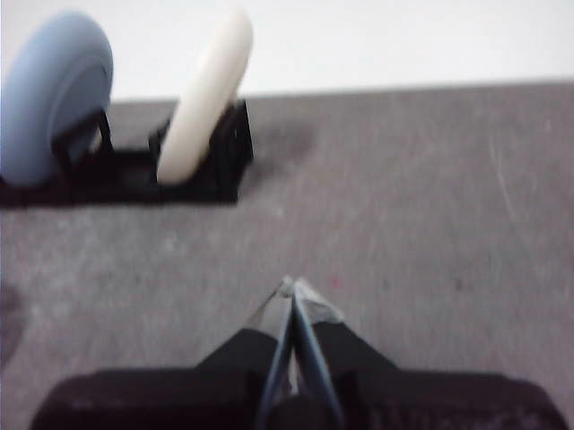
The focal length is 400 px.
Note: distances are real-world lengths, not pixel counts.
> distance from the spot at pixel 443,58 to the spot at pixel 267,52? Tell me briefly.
Best guess: 32 centimetres.
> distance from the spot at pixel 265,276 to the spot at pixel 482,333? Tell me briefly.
Best guess: 16 centimetres.
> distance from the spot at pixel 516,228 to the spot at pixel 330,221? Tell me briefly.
Best guess: 16 centimetres.
